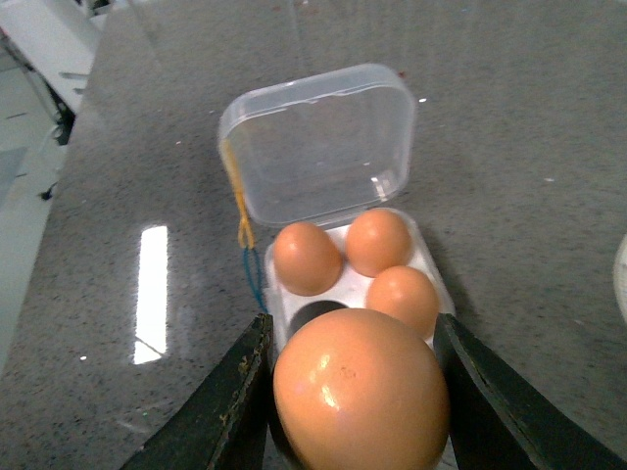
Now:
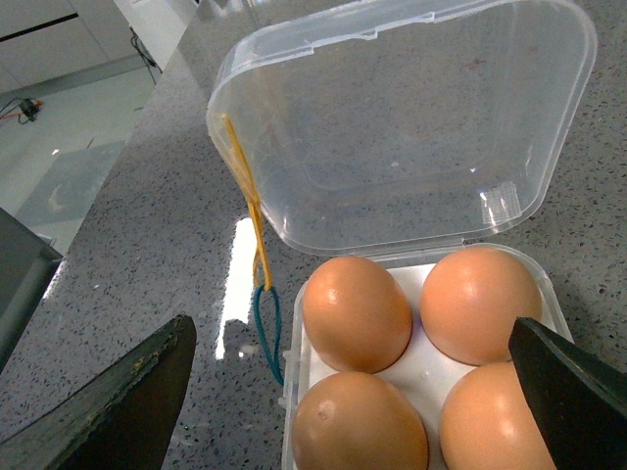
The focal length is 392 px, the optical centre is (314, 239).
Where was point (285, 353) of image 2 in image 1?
[264, 291]
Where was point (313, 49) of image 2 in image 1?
[285, 108]
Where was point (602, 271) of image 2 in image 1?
[446, 221]
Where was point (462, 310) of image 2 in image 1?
[369, 244]
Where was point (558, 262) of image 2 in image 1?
[423, 218]
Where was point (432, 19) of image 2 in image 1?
[341, 94]
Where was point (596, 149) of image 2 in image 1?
[440, 145]
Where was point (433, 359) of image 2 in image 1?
[356, 279]
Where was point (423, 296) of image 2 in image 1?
[346, 241]
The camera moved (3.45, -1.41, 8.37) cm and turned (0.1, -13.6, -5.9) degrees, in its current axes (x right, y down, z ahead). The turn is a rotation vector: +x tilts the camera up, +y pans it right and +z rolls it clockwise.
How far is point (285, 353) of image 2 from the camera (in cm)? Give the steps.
Match in image 1: (264, 291)
Lens distortion: small
Corrected for the turn = (264, 291) rotated by (-0.1, 13.6, 5.9) degrees = (352, 291)
Disparity in x = 352 - 285 = 67 px
Pixels from centre = 352 - 314 = 38 px
Depth = (focal length · move right - pixels from centre · move ahead) / disparity = (392 · 3.45 - 38 · 8.37) / 67 = (1352.4 - 318.06) / 67 = 1034.34 / 67 = 15.4 cm
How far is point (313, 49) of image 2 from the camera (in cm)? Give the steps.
Match in image 1: (285, 108)
Lens distortion: small
Corrected for the turn = (285, 108) rotated by (-0.1, 13.6, 5.9) degrees = (392, 109)
Disparity in x = 392 - 313 = 79 px
Pixels from centre = 392 - 314 = 78 px
Depth = (focal length · move right - pixels from centre · move ahead) / disparity = (392 · 3.45 - 78 · 8.37) / 79 = (1352.4 - 652.86) / 79 = 699.54 / 79 = 8.9 cm
